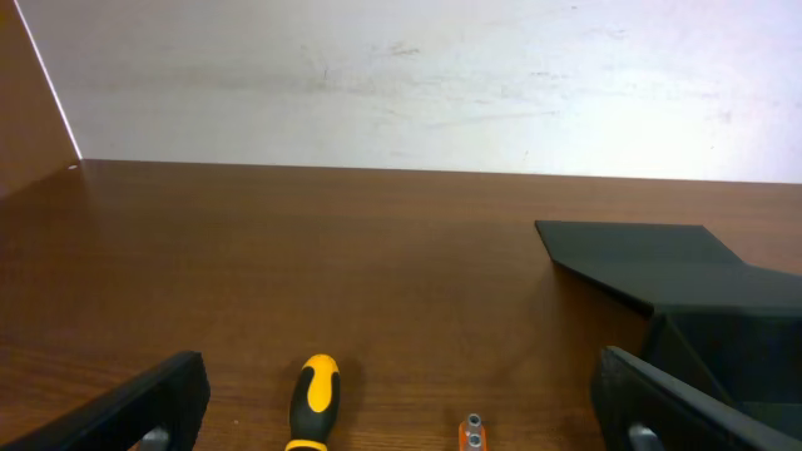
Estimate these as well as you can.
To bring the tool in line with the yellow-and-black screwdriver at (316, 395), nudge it left.
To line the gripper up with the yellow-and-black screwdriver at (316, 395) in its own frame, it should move 0.05 m left and 0.13 m down.
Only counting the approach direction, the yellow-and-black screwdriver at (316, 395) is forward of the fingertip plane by 0.11 m.
